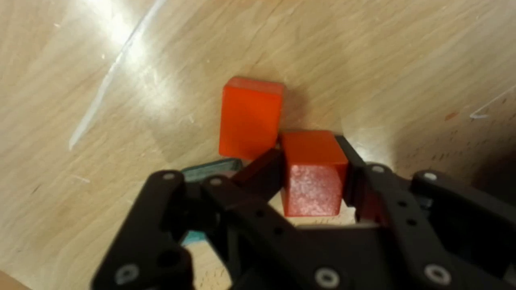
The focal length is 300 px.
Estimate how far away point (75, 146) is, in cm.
19.0
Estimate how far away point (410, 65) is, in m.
0.145
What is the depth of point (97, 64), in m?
0.164
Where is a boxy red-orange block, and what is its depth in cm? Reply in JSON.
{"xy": [314, 154], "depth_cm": 14.3}
